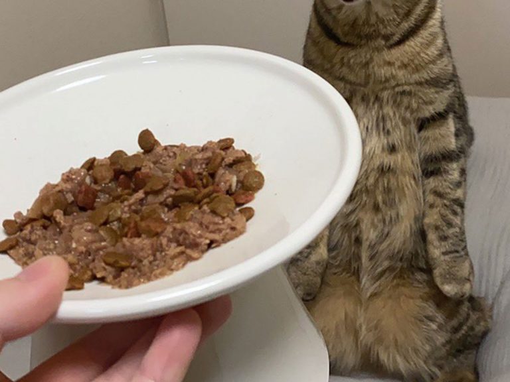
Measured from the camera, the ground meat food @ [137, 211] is 357 mm away.
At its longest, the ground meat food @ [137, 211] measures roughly 90 mm.
